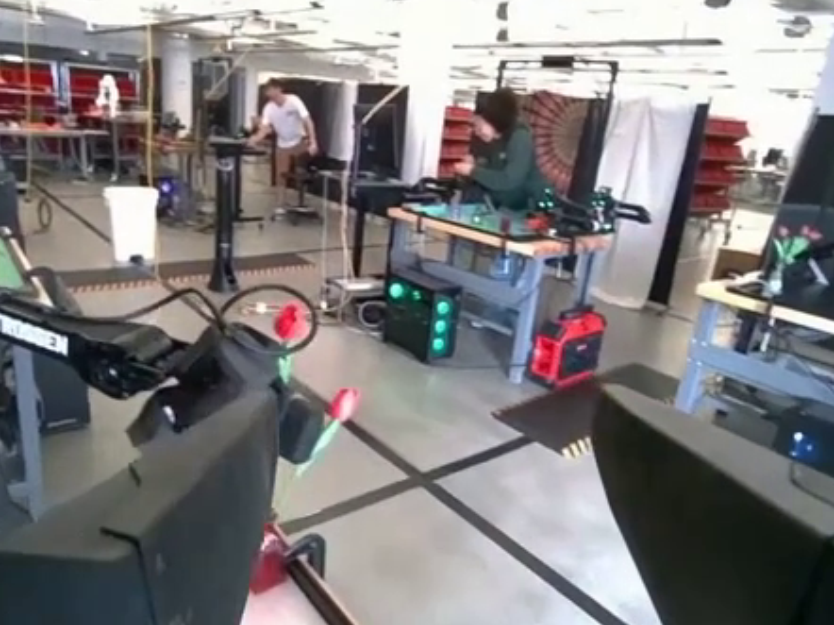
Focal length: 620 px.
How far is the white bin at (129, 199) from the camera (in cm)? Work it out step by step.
Real span: about 56.7 cm
Edges: (131, 187), (131, 257)
Span in the image = 257 - 187 = 70 px
Depth = focal length * real span / span in the image = 620 * 56.7 / 70 = 502.2 cm
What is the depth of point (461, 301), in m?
4.044
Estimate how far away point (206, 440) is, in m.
0.083
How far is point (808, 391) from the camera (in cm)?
261.1
